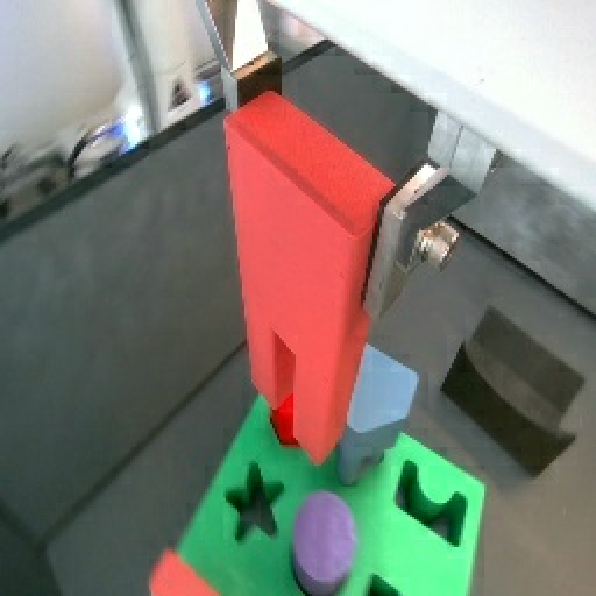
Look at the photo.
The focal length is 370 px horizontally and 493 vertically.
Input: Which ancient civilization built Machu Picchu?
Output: The Inca
Input: Find the distance between the grey-blue pentagonal peg at pixel (x=380, y=399) and the camera. Report lengths in m. Tell me briefly.
Output: It's 0.281 m away.
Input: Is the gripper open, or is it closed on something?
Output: Closed on a red block
Input: Is the point at (x=420, y=236) at a shallower depth than the point at (x=527, y=245)? (Y/N)
Output: Y
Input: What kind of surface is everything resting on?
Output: A plain dark grey surface
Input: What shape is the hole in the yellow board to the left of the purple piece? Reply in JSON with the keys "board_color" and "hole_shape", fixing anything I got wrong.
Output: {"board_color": "green, not yellow", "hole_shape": "star"}
Input: Checking: how far is the purple cylinder at pixel (x=324, y=543) from my camera right now? Report lengths in m. Tell me briefly.
Output: 0.277 m or so.
